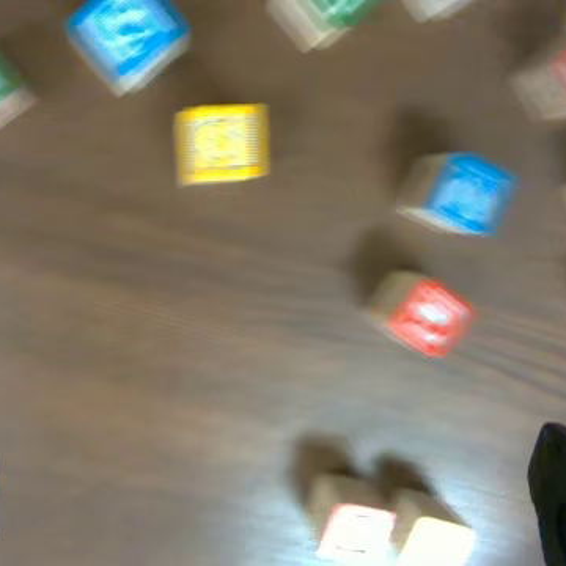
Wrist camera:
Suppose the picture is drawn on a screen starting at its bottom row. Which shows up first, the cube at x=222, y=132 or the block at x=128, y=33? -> The cube
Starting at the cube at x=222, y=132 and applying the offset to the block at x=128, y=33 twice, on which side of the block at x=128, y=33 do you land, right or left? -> Left
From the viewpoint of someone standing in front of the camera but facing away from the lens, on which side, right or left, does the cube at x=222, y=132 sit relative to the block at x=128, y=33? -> Right
